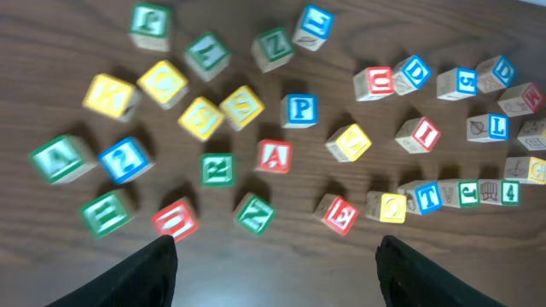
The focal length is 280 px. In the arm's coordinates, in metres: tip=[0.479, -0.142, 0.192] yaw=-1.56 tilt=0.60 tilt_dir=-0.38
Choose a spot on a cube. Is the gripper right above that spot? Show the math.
Cube: at (125, 161)
Going straight down, the gripper lands at: (225, 202)
Gap right in the picture: about -0.089 m
Gap up in the picture: about 0.038 m
Picture right, in the arm's axes = (cos(yaw), sin(yaw)) = (cos(-1.56), sin(-1.56)) = (0.011, -1.000)
Picture up, in the arm's axes = (-sin(yaw), cos(yaw)) = (1.000, 0.011)
Move = gap right * picture right + gap up * picture up = -0.089 * (0.011, -1.000) + 0.038 * (1.000, 0.011) = (0.037, 0.089) m
Goal = tip + move = (0.479, -0.142) + (0.037, 0.089) = (0.516, -0.053) m
Distance to move = sqrt(0.037^2 + 0.089^2) = 0.096 m
Lined up (within 0.02 m)? 0.096 >= 0.02, so no
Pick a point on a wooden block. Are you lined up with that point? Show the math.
Wooden block: at (164, 82)
Going straight down, the gripper lands at: (225, 202)
Gap right in the picture: about -0.060 m
Gap up in the picture: about 0.110 m
Picture right, in the arm's axes = (cos(yaw), sin(yaw)) = (cos(-1.56), sin(-1.56)) = (0.011, -1.000)
Picture up, in the arm's axes = (-sin(yaw), cos(yaw)) = (1.000, 0.011)
Move = gap right * picture right + gap up * picture up = -0.060 * (0.011, -1.000) + 0.110 * (1.000, 0.011) = (0.109, 0.061) m
Goal = tip + move = (0.479, -0.142) + (0.109, 0.061) = (0.588, -0.081) m
Distance to move = sqrt(0.109^2 + 0.061^2) = 0.125 m
Lined up (within 0.02 m)? 0.125 >= 0.02, so no
